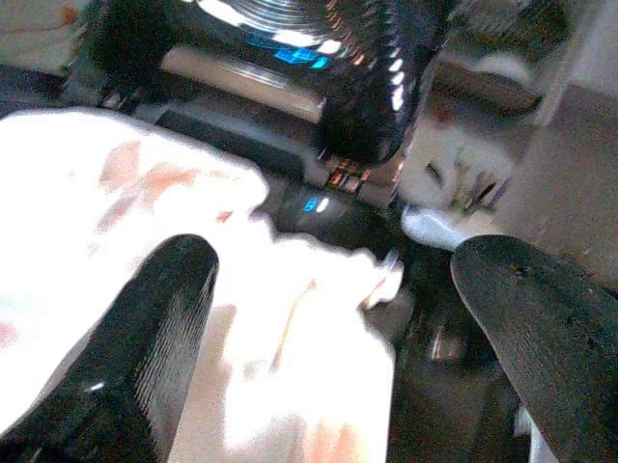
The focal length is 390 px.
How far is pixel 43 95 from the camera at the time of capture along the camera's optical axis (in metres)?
0.48

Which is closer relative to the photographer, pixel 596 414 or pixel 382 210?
pixel 596 414

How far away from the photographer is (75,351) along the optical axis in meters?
0.06

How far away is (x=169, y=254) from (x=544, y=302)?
0.247 feet

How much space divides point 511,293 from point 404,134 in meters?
0.46

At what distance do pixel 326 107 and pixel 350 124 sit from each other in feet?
0.12

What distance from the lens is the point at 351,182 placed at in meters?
0.54

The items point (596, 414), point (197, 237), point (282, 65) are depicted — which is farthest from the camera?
point (282, 65)

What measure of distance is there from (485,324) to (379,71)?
466mm

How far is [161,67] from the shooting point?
0.52 m

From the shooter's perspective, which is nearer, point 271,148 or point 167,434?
point 167,434

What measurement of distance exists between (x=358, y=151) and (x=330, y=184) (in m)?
0.06

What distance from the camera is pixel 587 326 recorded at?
0.207 ft

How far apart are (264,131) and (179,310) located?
1.587 ft

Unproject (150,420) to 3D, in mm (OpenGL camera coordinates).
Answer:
(-25, -31, -63)

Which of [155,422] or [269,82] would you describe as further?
[269,82]

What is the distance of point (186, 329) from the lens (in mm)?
77

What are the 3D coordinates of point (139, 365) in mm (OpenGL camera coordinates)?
(-26, -22, -60)

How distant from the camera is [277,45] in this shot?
0.50 m

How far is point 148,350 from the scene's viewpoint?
62 mm

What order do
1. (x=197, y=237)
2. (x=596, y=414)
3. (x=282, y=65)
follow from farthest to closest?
1. (x=282, y=65)
2. (x=197, y=237)
3. (x=596, y=414)

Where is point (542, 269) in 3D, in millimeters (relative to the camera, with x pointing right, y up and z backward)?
(48, -9, -80)

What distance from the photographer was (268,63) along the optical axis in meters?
0.51
